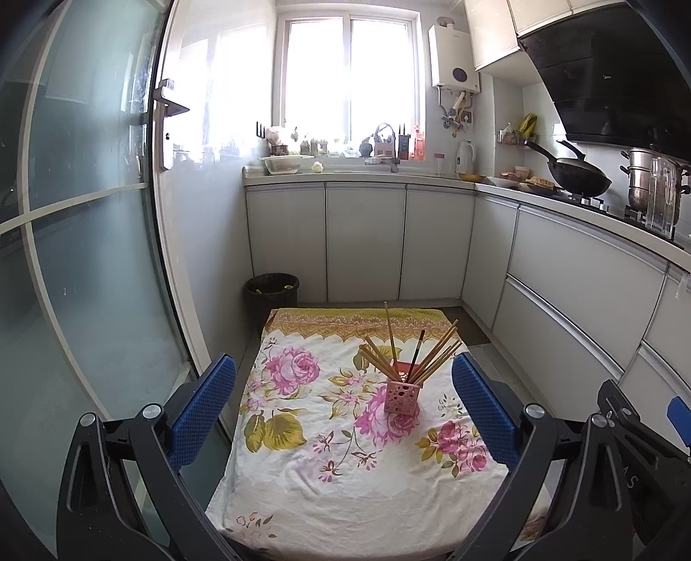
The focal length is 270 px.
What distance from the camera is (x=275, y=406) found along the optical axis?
547 millimetres

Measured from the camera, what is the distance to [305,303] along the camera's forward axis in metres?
1.481

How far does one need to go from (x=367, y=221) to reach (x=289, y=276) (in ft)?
1.567

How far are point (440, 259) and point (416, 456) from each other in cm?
116.9

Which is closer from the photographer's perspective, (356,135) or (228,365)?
(228,365)

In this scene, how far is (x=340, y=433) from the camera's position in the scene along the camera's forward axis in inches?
19.21

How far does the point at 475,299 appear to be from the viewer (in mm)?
1358

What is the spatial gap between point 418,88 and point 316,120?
0.814 metres

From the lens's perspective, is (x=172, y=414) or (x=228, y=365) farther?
(x=228, y=365)

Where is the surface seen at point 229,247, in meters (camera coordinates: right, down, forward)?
(-0.480, -0.146, 1.025)

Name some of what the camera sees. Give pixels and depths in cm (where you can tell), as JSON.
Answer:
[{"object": "wok", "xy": [574, 172]}, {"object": "glass door", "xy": [77, 241]}, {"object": "chopsticks", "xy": [433, 355]}, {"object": "cabinets", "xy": [367, 241], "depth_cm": 135.9}, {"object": "floral cloth", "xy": [328, 449], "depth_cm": 44.9}, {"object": "black bin", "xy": [271, 294]}]

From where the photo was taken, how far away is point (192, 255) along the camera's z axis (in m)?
0.699

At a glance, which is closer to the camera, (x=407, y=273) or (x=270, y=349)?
(x=270, y=349)

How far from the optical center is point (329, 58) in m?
1.478

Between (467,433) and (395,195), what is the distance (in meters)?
1.106

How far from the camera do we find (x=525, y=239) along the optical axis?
91.0cm

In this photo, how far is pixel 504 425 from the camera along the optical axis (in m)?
0.065

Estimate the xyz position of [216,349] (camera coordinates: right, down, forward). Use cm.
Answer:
(-45.9, 23.7, 84.5)
